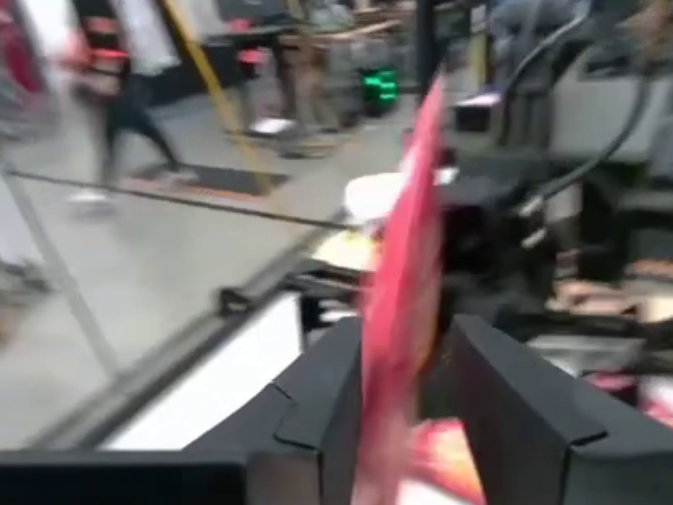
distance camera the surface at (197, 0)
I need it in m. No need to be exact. approx. 5.0 metres
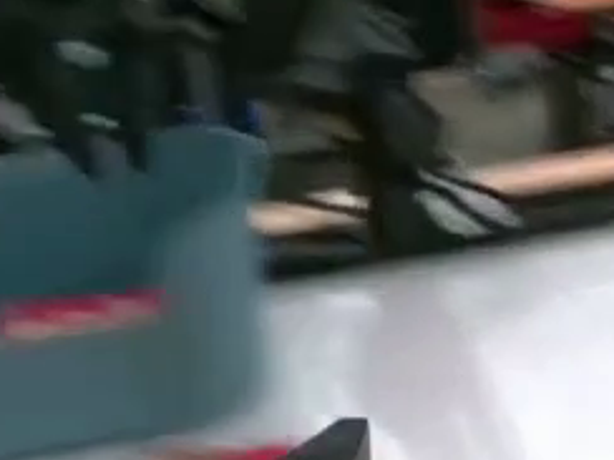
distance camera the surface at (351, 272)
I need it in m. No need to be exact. approx. 0.6 metres
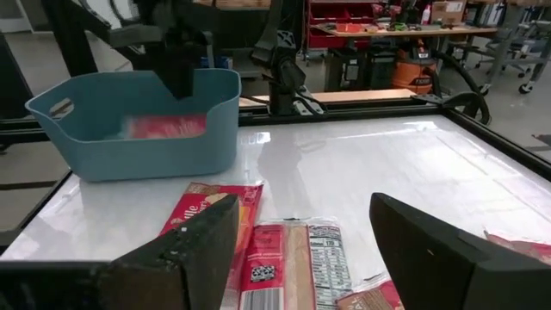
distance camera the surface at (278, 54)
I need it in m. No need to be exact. approx. 0.5 metres
